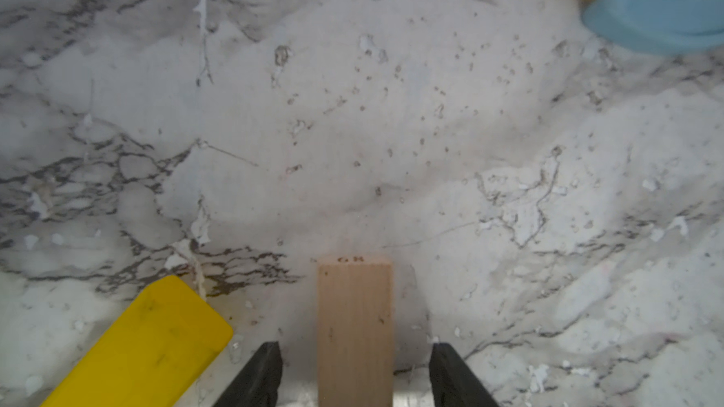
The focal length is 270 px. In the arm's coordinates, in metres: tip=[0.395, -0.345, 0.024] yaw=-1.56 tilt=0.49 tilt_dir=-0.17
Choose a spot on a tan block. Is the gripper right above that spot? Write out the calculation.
Tan block: at (354, 348)
Spot straight below the gripper: (353, 354)
Error right in the image ≈ -0.001 m
Error up in the image ≈ 0.007 m
Image right, in the arm's axes = (cos(yaw), sin(yaw)) = (cos(-1.56), sin(-1.56)) = (0.011, -1.000)
Image up, in the arm's axes = (-sin(yaw), cos(yaw)) = (1.000, 0.011)
Move = error right × image right + error up × image up = -0.001 × (0.011, -1.000) + 0.007 × (1.000, 0.011) = (0.007, 0.001) m
Target = tip + move = (0.395, -0.345) + (0.007, 0.001) = (0.402, -0.344) m
Distance to move = √(0.007² + 0.001²) = 0.007 m
Lined up (within 0.02 m)? 0.007 < 0.02, so yes
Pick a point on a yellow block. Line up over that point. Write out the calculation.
Yellow block: at (136, 363)
Spot straight below the gripper: (353, 354)
Error right in the image ≈ -0.066 m
Error up in the image ≈ 0.004 m
Image right, in the arm's axes = (cos(yaw), sin(yaw)) = (cos(-1.56), sin(-1.56)) = (0.011, -1.000)
Image up, in the arm's axes = (-sin(yaw), cos(yaw)) = (1.000, 0.011)
Move = error right × image right + error up × image up = -0.066 × (0.011, -1.000) + 0.004 × (1.000, 0.011) = (0.003, 0.066) m
Target = tip + move = (0.395, -0.345) + (0.003, 0.066) = (0.398, -0.279) m
Distance to move = √(0.003² + 0.066²) = 0.066 m
Already lined up (within 0.02 m)? 0.066 ≥ 0.02, so no
